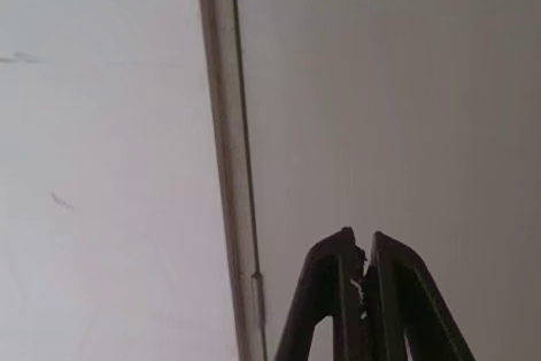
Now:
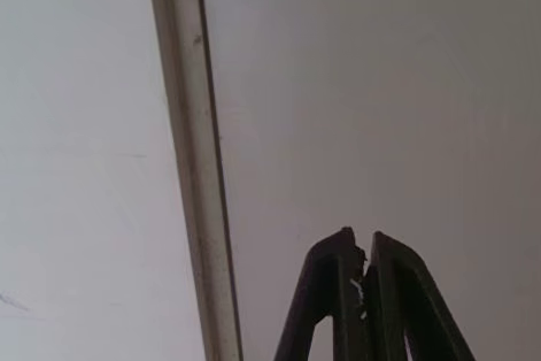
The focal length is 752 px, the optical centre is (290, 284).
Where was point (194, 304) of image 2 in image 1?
[218, 201]
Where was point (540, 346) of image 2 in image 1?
[507, 237]
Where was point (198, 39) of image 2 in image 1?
out of view
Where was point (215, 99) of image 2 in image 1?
[238, 19]
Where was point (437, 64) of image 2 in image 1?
out of view
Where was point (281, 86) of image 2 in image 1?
[292, 7]
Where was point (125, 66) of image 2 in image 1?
out of view
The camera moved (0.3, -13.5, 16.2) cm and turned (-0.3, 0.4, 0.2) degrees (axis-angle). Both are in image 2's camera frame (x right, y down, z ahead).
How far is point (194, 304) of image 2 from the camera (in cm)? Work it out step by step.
In image 1: (218, 201)
Lens distortion: small
Without the rotation = (218, 201) rotated by (0.3, -0.4, -0.2) degrees = (212, 197)
Shift in y = 197 - 304 = -107 px
Pixels from centre = 197 - 284 = -87 px
Depth = (focal length * move down - pixels from centre * move ahead) / shift = (752 * (-13.5) - (-87) * 16.2) / (-107) = (-10152 - (-1409.4)) / (-107) = -8742.6 / (-107) = 81.7 cm
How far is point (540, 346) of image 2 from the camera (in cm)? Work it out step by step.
In image 1: (507, 237)
Lens distortion: small
Without the rotation = (507, 237) rotated by (0.3, -0.4, -0.2) degrees = (501, 232)
Shift in y = 232 - 346 = -114 px
Pixels from centre = 232 - 284 = -52 px
Depth = (focal length * move down - pixels from centre * move ahead) / shift = (752 * (-13.5) - (-52) * 16.2) / (-114) = (-10152 - (-842.4)) / (-114) = -9309.6 / (-114) = 81.7 cm
